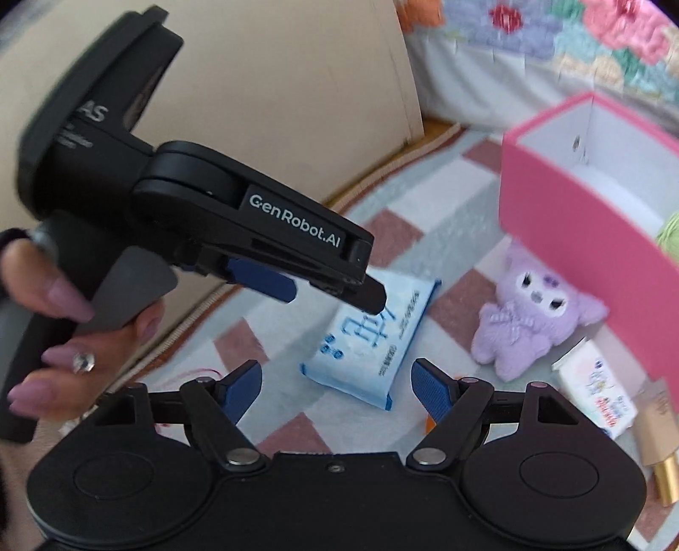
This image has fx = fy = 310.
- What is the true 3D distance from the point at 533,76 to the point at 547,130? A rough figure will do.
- Looks like 6 in.
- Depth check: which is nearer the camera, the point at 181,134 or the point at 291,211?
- The point at 291,211 is closest.
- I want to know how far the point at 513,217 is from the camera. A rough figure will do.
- The depth is 10 in.
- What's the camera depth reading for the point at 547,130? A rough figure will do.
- Looks like 9 in.
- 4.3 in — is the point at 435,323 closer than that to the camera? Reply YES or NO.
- NO.
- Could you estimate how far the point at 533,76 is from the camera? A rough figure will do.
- The camera is 11 in from the point at 533,76.
